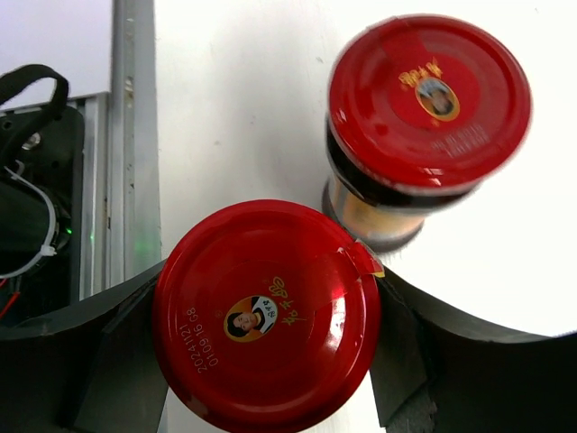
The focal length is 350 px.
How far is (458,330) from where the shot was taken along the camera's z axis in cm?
7.0

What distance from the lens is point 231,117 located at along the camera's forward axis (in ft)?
0.887

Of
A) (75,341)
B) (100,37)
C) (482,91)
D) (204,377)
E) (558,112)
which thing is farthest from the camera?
(100,37)

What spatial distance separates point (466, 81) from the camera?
0.114 m

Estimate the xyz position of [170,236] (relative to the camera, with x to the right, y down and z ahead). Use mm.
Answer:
(-83, 10, 249)

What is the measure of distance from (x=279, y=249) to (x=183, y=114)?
21.2 centimetres

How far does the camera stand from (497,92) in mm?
112

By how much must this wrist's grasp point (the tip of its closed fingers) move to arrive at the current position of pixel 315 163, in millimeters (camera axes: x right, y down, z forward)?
(26, -58, 105)

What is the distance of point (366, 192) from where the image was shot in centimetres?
12.6

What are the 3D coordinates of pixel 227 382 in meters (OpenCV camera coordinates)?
(-0.016, 0.042, 0.092)

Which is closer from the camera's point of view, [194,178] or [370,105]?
[370,105]

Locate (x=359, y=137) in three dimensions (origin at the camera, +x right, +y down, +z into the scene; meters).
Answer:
(0.022, -0.027, 0.111)

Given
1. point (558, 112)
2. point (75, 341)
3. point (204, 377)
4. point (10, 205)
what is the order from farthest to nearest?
point (558, 112) → point (10, 205) → point (204, 377) → point (75, 341)

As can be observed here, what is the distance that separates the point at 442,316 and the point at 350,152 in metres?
0.056

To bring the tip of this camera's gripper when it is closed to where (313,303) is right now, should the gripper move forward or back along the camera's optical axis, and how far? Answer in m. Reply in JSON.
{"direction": "back", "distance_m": 0.053}

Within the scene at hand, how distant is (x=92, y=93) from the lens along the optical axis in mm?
278

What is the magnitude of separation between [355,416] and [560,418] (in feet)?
0.622

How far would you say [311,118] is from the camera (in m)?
0.265

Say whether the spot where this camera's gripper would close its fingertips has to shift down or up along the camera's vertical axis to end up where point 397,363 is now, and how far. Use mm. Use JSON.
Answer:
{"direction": "down", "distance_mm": 22}

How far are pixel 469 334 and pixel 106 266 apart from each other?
25.5cm

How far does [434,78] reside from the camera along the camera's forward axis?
11.5 cm

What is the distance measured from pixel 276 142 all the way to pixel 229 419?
0.205 m

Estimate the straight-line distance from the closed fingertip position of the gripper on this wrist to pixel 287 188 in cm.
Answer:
11.0

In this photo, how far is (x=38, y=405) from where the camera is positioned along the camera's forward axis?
0.199 ft

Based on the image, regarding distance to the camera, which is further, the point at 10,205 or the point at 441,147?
the point at 10,205

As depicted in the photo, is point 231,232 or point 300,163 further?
point 300,163

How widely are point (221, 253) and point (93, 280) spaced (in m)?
0.190
